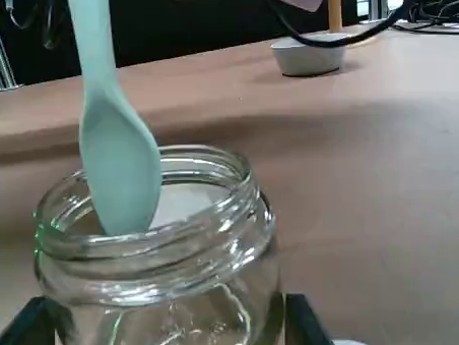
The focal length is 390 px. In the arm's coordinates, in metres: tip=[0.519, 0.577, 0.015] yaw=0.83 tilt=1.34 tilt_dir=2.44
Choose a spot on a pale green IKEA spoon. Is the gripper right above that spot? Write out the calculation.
Pale green IKEA spoon: pixel (108, 119)
Where the gripper would land: (172, 300)
Offset right in the picture ~ -0.006 m
Offset up in the picture ~ -0.002 m
Picture right, in the arm's axes = (cos(yaw), sin(yaw)) = (cos(0.83), sin(0.83)) = (0.675, 0.738)
Picture up, in the arm's axes = (-sin(yaw), cos(yaw)) = (-0.738, 0.675)
Move = offset right * picture right + offset up * picture up = -0.006 * (0.675, 0.738) + (-0.002) * (-0.738, 0.675) = (-0.003, -0.006) m
Goal = tip + move = (0.519, 0.577) + (-0.003, -0.006) = (0.516, 0.571) m
Distance to move = sqrt((-0.003)**2 + (-0.006)**2) = 0.007 m
Lined up (within 0.02 m)? 0.007 < 0.02, so yes
